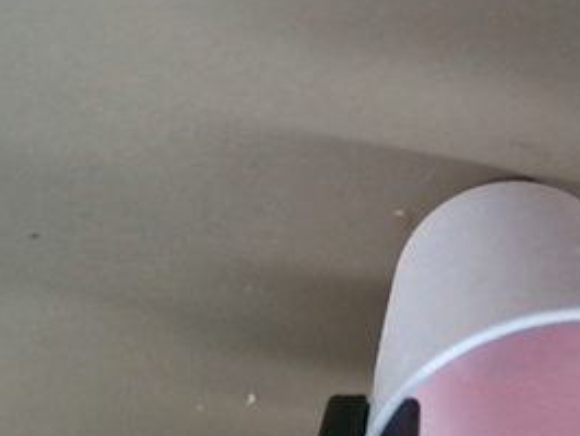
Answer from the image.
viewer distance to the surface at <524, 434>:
20.7 centimeters
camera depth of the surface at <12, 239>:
23.7 centimeters
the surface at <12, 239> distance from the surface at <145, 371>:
5.0 centimeters
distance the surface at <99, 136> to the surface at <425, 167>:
8.2 centimeters
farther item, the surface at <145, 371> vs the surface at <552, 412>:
the surface at <145, 371>
